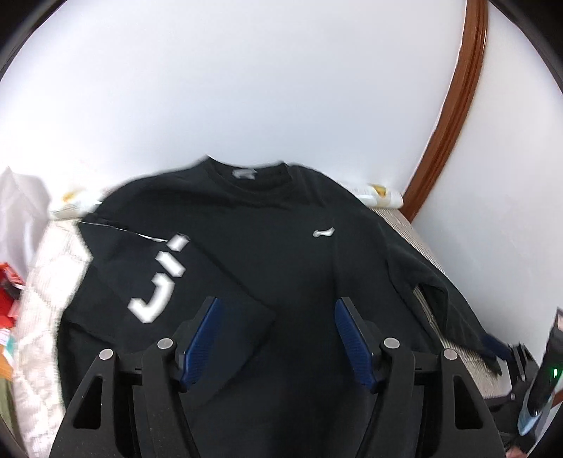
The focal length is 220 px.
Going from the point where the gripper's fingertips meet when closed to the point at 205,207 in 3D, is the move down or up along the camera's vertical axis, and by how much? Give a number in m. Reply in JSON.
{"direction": "up", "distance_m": 0.096}

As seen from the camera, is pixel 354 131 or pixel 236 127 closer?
pixel 236 127

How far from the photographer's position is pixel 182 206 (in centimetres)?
33.7

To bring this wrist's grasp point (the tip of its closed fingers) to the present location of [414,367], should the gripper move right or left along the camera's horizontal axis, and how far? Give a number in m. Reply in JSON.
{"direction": "right", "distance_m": 0.049}

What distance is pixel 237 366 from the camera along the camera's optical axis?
0.674ft

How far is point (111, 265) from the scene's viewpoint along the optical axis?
226mm

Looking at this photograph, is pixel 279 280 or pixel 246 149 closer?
pixel 279 280

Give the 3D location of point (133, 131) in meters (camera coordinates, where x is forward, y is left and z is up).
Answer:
(0.283, 0.257, 0.199)

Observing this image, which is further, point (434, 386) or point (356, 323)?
point (356, 323)

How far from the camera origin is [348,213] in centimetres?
44.6

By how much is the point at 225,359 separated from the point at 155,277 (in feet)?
0.425

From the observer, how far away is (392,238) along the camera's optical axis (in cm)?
39.7

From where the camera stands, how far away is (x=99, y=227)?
26.0 centimetres

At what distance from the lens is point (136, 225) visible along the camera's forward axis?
0.288 meters

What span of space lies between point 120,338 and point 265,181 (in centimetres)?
34.7

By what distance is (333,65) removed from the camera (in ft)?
0.990

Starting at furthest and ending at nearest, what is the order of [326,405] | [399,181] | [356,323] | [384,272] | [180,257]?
[399,181]
[384,272]
[180,257]
[326,405]
[356,323]

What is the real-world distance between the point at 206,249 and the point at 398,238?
371mm

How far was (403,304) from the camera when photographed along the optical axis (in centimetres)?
30.7

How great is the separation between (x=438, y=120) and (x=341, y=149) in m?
0.359

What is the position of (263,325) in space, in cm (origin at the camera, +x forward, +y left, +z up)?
(25.0, 1.8, -10.0)

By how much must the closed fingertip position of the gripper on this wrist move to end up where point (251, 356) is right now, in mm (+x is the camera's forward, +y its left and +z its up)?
(88, 30, -92)

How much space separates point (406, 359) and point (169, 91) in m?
0.425

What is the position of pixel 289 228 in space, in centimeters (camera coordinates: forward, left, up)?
(38.5, -1.9, 2.7)

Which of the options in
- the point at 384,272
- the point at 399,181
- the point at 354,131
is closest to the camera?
the point at 384,272

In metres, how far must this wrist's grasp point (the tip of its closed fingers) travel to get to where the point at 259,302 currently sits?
0.150

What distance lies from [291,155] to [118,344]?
0.441 metres
